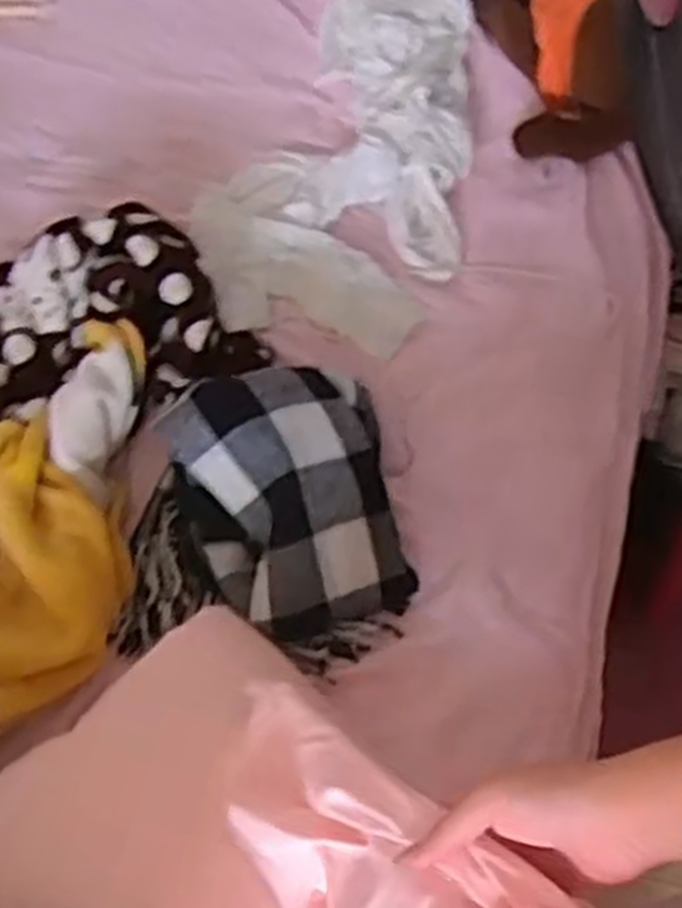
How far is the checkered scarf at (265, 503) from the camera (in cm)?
90.7
